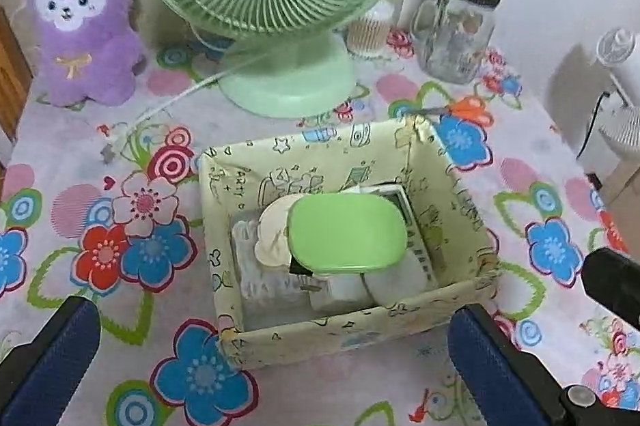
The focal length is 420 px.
The breadth of the green lid at column 333, row 232 is about 93 millimetres.
Straight-line distance, the purple plush rabbit at column 90, row 50 to the green lid at column 333, row 232: 332 millimetres.
In the comparison between the yellow patterned box and the purple plush rabbit, the closer to the camera is the yellow patterned box.
